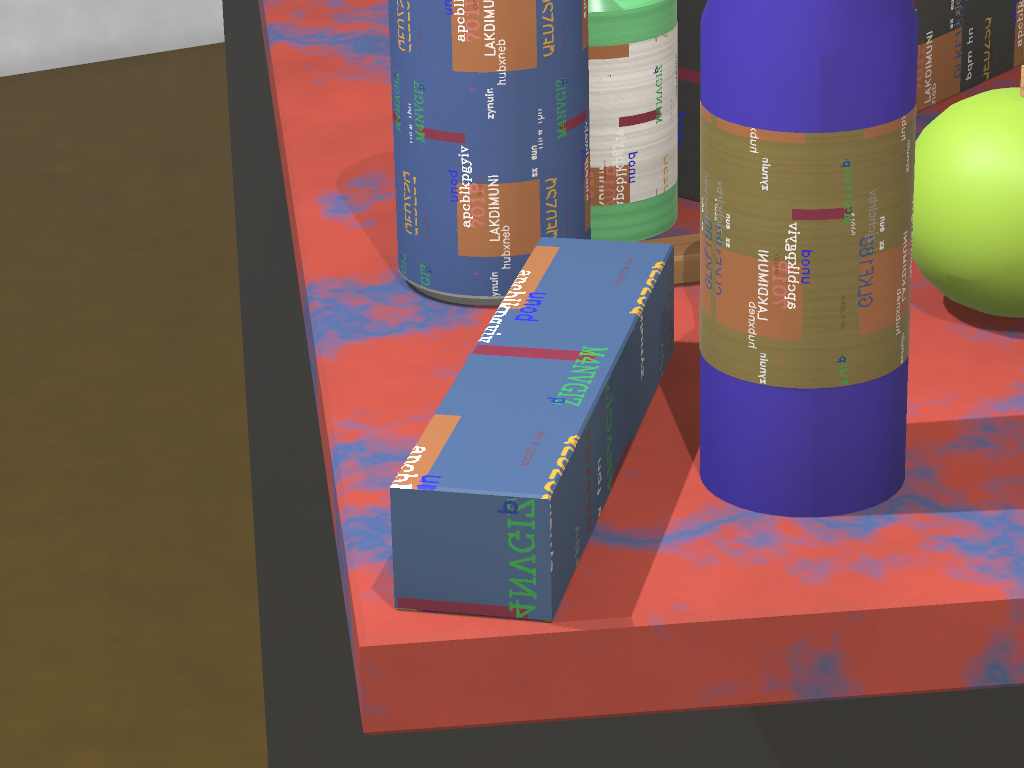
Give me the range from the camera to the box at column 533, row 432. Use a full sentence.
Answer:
Relative to the camera, the box at column 533, row 432 sits at a depth of 851 mm.
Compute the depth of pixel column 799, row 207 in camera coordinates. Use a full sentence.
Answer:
The distance from the camera to pixel column 799, row 207 is 847 mm.
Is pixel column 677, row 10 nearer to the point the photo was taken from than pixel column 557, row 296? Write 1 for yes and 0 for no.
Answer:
0
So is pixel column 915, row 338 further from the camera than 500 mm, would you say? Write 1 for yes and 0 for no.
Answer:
1
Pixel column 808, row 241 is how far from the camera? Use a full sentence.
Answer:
The photo places pixel column 808, row 241 at a depth of 851 mm.
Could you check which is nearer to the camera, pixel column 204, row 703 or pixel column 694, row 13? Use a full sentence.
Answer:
Of pixel column 204, row 703 and pixel column 694, row 13, the lower depth value goes to pixel column 694, row 13.
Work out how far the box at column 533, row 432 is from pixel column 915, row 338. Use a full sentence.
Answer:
Measured in 3D, the distance from the box at column 533, row 432 to pixel column 915, row 338 is 200 mm.
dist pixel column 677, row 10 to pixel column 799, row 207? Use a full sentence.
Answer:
The real-world distance between pixel column 677, row 10 and pixel column 799, row 207 is approximately 273 mm.
